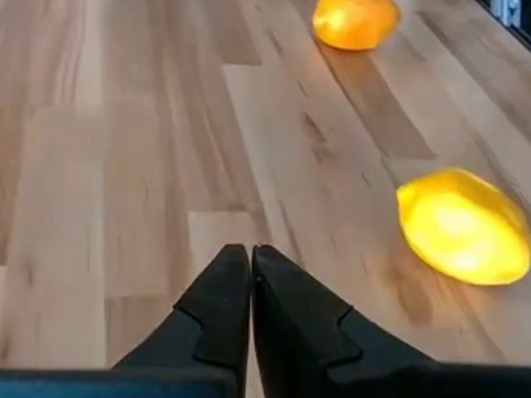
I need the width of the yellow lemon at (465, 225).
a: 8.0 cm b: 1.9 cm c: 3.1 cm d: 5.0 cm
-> d: 5.0 cm
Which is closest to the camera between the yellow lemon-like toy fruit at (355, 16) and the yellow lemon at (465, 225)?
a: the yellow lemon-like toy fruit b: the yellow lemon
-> b: the yellow lemon
